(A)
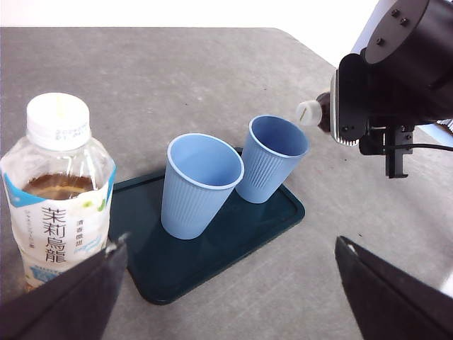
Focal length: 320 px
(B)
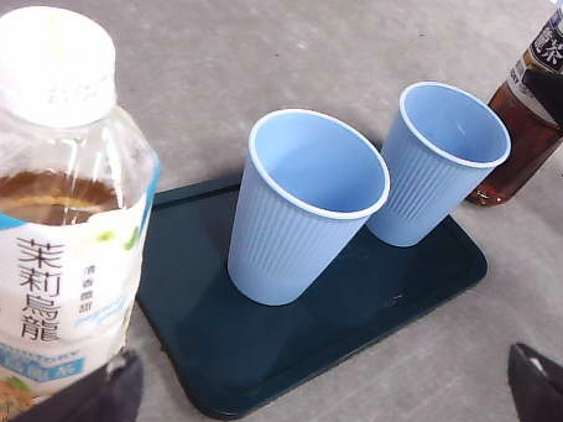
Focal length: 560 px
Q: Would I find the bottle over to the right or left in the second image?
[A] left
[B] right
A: A
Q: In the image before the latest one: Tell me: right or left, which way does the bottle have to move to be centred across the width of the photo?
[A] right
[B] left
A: A
